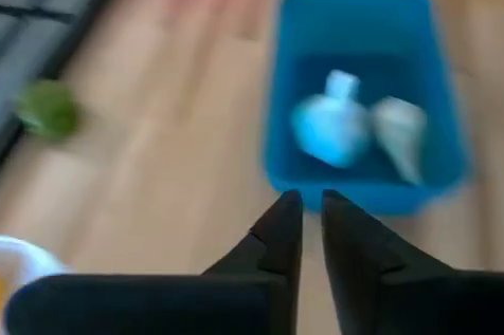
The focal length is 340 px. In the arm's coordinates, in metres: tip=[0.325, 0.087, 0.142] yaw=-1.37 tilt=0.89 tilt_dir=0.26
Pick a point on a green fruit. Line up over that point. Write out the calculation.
Green fruit: at (46, 103)
Where the gripper would land: (315, 286)
Offset right in the image: about -0.217 m
Offset up in the image: about 0.139 m
Image right, in the arm's axes = (cos(yaw), sin(yaw)) = (cos(-1.37), sin(-1.37)) = (0.199, -0.980)
Image up, in the arm's axes = (-sin(yaw), cos(yaw)) = (0.980, 0.199)
Move = offset right * image right + offset up * image up = -0.217 * (0.199, -0.980) + 0.139 * (0.980, 0.199) = (0.093, 0.240) m
Target = tip + move = (0.325, 0.087) + (0.093, 0.240) = (0.418, 0.327) m
Length of the move = sqrt(0.093^2 + 0.240^2) = 0.257 m
Lined up before moving (within 0.02 m)? 0.257 >= 0.02, so no
